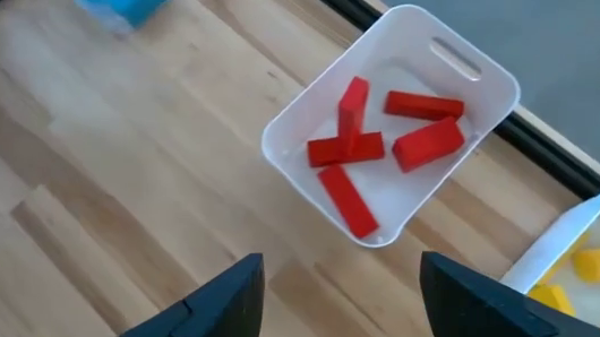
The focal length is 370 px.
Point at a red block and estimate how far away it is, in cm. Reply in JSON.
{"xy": [333, 176], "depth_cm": 36.4}
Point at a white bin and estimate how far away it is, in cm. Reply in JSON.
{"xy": [399, 57], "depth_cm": 39.4}
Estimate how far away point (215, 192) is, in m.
0.380
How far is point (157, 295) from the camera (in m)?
0.357
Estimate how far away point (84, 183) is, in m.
0.385
